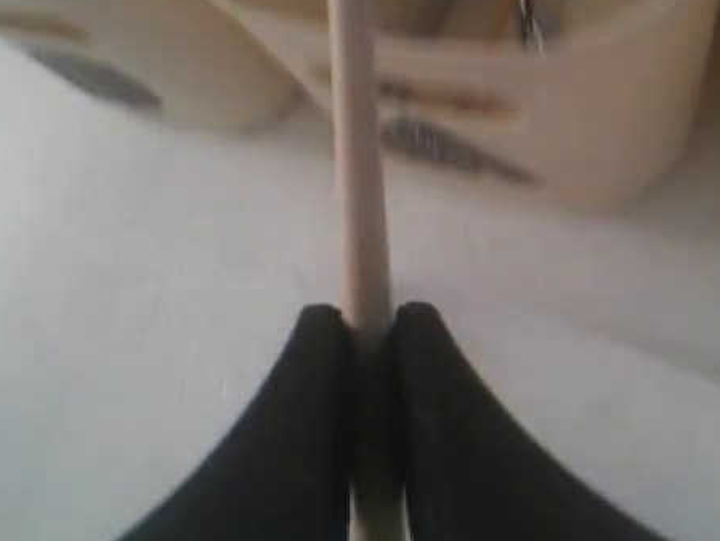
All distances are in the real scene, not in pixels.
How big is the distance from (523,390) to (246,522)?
27.5 cm

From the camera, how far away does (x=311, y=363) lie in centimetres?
10.5

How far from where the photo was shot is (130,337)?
40.2 cm

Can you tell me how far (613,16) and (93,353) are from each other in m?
0.30

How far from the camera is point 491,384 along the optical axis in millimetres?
342

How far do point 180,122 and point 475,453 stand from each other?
0.36 metres

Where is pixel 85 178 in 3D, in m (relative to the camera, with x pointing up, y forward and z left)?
(0.052, 0.450, 0.157)

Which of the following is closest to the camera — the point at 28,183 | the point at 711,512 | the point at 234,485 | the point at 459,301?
the point at 234,485

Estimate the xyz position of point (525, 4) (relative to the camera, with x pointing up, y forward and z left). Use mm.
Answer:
(127, 369, -79)

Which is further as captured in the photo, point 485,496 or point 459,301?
point 459,301

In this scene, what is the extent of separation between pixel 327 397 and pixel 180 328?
0.31m

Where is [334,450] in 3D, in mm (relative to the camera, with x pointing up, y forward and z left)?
(-20, 91, 3)

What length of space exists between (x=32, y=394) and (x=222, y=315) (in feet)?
0.35

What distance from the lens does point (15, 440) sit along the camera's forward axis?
403 mm

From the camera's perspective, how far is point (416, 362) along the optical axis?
102 mm

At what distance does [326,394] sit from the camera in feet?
0.32

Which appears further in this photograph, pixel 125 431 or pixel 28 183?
pixel 28 183

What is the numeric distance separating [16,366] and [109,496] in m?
0.09

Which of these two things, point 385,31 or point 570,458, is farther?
point 385,31

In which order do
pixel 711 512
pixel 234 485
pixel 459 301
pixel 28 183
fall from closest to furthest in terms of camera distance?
pixel 234 485 < pixel 711 512 < pixel 459 301 < pixel 28 183

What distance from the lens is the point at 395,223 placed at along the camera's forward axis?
37.9 cm

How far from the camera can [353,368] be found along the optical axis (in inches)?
4.37

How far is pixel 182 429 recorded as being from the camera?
37.5cm
